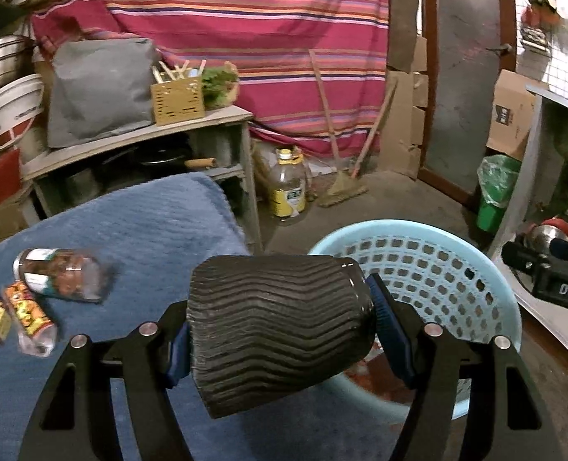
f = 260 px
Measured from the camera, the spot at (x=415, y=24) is 100 cm away.
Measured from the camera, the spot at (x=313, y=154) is 134 cm away.
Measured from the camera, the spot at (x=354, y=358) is 9 cm away.
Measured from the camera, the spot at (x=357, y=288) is 10 cm away.
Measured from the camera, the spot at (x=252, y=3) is 79 cm away.
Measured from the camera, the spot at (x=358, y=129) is 139 cm away.
